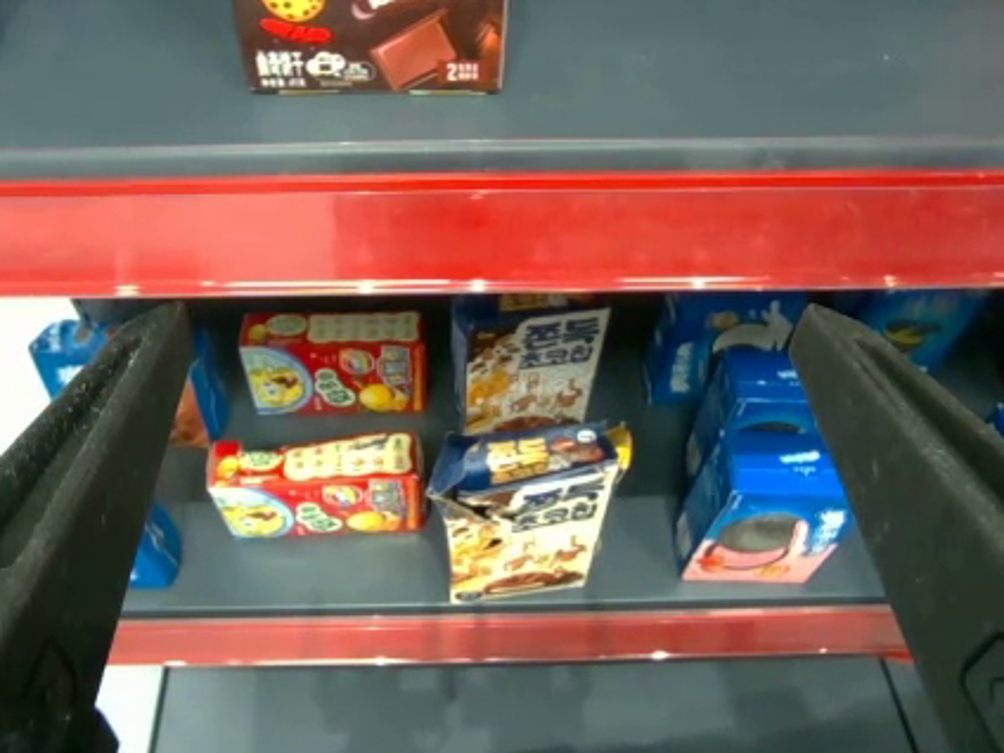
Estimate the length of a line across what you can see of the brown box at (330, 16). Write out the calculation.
Real size ≈ 8.8 cm
Opposite edges: (235, 16), (505, 16)
Size in the image = 505 − 235 = 270 px
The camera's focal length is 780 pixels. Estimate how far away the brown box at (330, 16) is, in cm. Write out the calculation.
Distance from the camera = focal length × real size / size in the image = 780 × 8.8 / 270 = 25.4 cm
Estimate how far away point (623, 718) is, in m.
0.880
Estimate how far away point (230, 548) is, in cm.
59.7
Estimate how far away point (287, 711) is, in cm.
89.2
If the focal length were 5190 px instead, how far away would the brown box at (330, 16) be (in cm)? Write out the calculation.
Distance from the camera = focal length × real size / size in the image = 5190 × 8.8 / 270 = 169.2 cm
